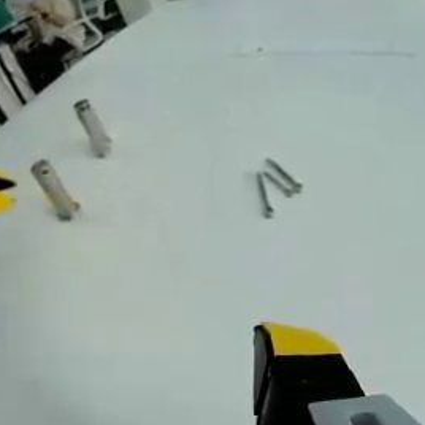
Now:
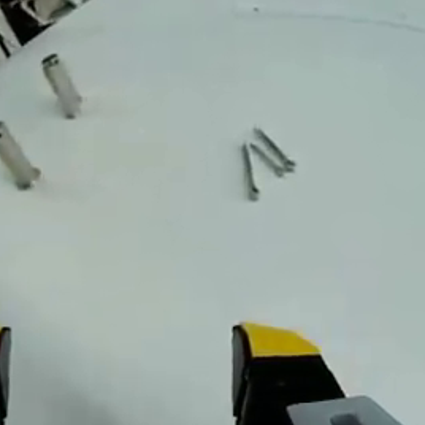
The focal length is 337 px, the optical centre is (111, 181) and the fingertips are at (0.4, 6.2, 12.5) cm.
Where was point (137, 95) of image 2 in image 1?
[161, 136]
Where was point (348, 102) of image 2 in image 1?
[344, 130]
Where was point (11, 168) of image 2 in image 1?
[54, 202]
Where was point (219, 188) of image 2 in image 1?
[235, 213]
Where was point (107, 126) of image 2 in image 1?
[133, 163]
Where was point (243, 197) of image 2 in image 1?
[258, 218]
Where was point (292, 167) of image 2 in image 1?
[300, 188]
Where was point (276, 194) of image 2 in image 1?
[288, 215]
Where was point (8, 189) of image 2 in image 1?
[51, 221]
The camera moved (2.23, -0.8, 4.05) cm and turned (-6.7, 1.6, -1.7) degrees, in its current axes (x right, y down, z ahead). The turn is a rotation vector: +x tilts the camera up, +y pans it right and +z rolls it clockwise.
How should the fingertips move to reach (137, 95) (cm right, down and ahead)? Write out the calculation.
In image 1: (161, 136)
Lens distortion: small
Corrected for the turn = (161, 136) rotated by (6.7, -1.6, 1.7) degrees = (154, 97)
Parallax in x = 154 − 137 = 17 px
Pixels from centre = 154 − 111 = 43 px
Depth = (focal length × move right − pixels from centre × move ahead) ÷ parallax = (337 × 2.23 − 43 × 4.05) ÷ 17 = (751.51 − 174.15) ÷ 17 = 577.36 ÷ 17 = 34.0 cm
Right of the camera = (x − centre x) × depth ÷ focal length = (137 − 111) × 34.0 ÷ 337 = 2.6 cm
Down from the camera = (y − centre y) × depth ÷ focal length = (95 − 181) × 34.0 ÷ 337 = -8.7 cm
Offset = (right, down, depth) − fingertips = (2.6, -8.7, 34.0) − (0.4, 6.2, 12.5) = (2.2, -14.9, 21.5) cm
Between the fingers? no
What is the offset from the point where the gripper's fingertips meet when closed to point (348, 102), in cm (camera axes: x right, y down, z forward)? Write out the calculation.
In image 1: (344, 130)
Lens distortion: too large to triangulate
Estimated depth ≈ 22.3 cm
Right of the camera ≈ 19.7 cm
Down from the camera ≈ -6.5 cm
Offset = (right, down, depth) − fingertips = (19.7, -6.5, 22.3) − (0.4, 6.2, 12.5) = (19.3, -12.7, 9.8) cm
Between the fingers? no
